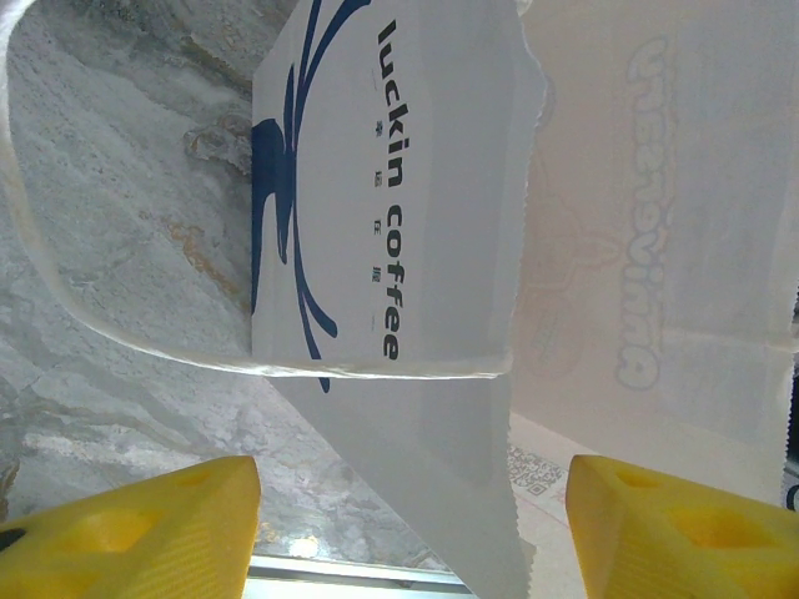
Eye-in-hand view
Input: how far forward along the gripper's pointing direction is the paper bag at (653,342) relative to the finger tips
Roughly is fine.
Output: About 5 inches
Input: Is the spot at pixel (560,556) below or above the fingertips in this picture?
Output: Below
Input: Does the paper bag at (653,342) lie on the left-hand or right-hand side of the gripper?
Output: Right
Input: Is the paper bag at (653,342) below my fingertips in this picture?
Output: No
